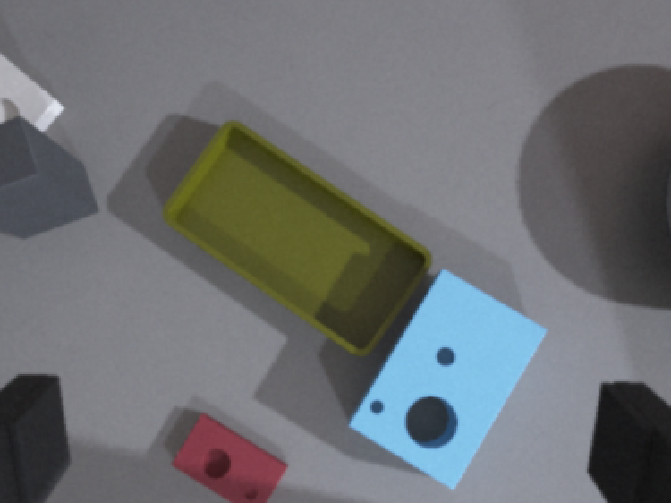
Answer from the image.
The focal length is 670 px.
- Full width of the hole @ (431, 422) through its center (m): 0.033
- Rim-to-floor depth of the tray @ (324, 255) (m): 0.019
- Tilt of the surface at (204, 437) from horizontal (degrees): 0
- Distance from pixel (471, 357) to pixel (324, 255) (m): 0.120
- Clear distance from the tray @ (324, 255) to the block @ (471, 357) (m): 0.006
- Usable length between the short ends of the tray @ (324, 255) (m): 0.160
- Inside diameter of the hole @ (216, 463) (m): 0.020
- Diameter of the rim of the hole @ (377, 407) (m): 0.009
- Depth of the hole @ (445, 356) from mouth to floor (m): 0.013
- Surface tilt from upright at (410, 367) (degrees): 90
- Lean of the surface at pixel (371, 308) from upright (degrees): 90
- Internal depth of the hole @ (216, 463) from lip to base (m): 0.008
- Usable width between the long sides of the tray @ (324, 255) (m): 0.076
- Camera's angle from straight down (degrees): 10
